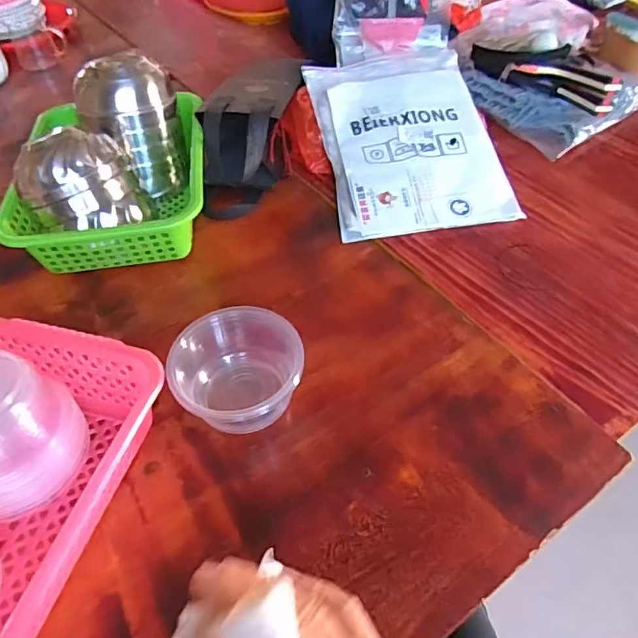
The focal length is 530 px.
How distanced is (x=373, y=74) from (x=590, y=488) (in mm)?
600

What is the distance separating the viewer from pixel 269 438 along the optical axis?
47.8 centimetres

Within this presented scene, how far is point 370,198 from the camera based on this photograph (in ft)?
2.143

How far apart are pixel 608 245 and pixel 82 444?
617mm

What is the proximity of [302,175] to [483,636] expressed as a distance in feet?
1.853

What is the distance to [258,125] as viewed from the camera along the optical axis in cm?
64.9

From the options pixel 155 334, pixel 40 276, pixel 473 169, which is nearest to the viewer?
pixel 155 334

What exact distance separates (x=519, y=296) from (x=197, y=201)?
370 millimetres

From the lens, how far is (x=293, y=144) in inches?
29.26

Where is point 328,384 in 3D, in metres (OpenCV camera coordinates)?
(0.009, 0.063, 0.510)

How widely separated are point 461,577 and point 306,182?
20.02 inches

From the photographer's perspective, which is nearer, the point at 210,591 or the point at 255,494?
the point at 210,591

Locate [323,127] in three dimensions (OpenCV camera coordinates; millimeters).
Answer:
(6, -264, 724)

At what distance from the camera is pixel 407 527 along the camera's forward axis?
0.418m

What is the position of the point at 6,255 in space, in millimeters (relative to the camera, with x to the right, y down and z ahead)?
(-377, -76, 632)

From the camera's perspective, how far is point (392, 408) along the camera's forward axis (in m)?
0.489

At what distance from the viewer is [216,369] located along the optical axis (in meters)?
0.501

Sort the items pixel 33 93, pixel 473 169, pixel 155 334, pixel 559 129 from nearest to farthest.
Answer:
1. pixel 155 334
2. pixel 473 169
3. pixel 559 129
4. pixel 33 93

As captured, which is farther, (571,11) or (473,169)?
(571,11)

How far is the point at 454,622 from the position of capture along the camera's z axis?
37.8 cm

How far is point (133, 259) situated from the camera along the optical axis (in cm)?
60.4

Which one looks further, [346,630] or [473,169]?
[473,169]

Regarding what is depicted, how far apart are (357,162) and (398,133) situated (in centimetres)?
7.2
